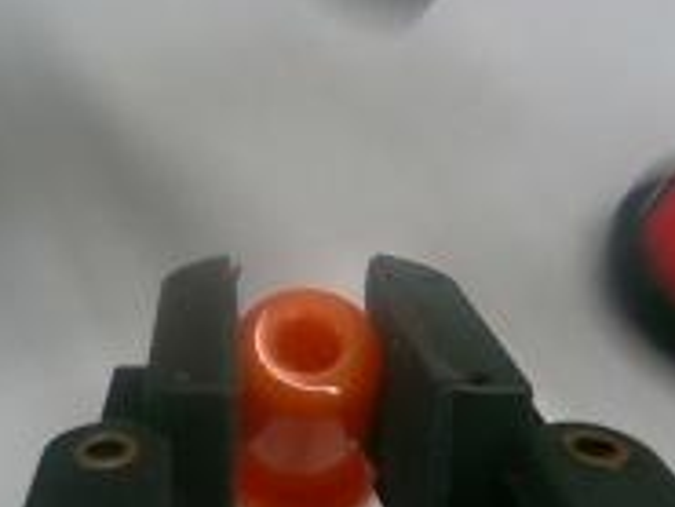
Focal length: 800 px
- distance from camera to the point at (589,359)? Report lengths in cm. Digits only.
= 17.4
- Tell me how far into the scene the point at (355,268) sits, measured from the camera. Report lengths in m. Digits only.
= 0.191
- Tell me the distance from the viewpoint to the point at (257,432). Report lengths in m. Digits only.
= 0.089
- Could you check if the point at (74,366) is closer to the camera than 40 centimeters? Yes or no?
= Yes.
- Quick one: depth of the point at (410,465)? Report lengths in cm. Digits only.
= 8.0
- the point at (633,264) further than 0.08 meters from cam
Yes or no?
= Yes.
